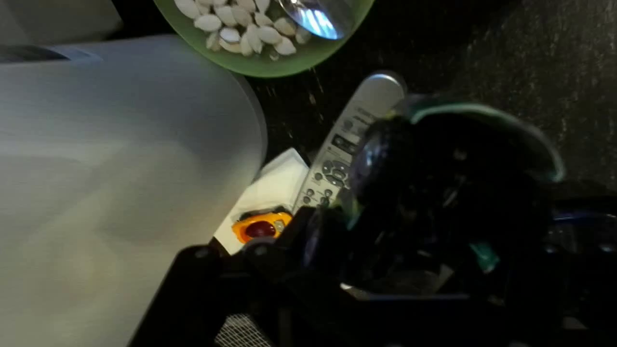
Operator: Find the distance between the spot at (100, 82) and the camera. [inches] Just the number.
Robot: 7.4
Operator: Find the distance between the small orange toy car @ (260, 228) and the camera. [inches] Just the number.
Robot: 14.4
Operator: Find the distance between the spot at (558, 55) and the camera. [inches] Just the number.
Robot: 8.7
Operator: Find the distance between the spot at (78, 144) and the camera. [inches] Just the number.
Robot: 6.7
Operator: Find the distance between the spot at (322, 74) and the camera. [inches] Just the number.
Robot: 10.9
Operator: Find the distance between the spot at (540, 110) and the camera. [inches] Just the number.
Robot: 9.5
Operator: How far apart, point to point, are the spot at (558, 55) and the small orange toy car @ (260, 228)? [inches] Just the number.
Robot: 11.2
